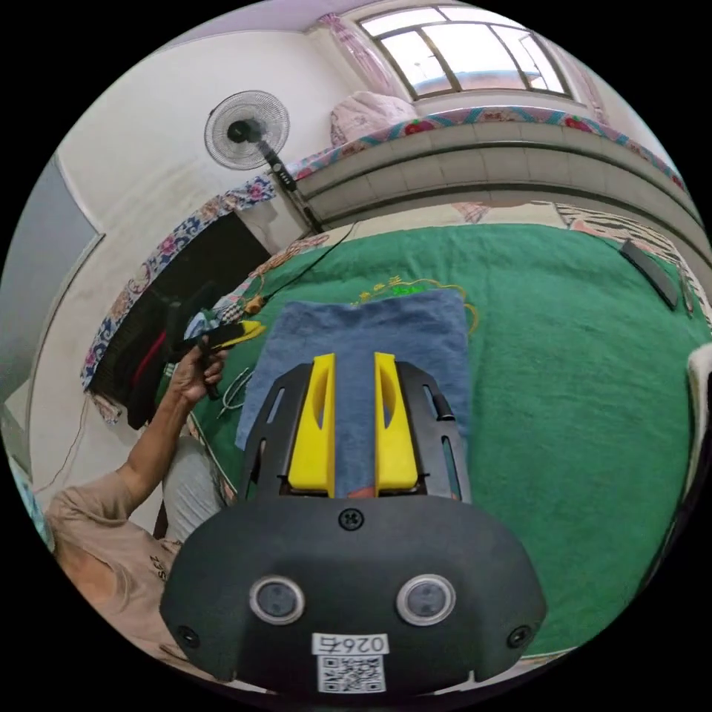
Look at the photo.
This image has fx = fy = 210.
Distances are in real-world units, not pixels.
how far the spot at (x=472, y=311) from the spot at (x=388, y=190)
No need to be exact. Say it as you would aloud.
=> One hundred twenty-one centimetres
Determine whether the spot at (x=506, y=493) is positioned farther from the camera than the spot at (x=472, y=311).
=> No
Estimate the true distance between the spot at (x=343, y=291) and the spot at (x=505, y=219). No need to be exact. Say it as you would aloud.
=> Fifty centimetres
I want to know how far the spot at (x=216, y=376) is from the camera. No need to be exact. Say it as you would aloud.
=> Thirty-five centimetres
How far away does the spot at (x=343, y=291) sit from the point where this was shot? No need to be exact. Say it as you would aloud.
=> Fifty-three centimetres
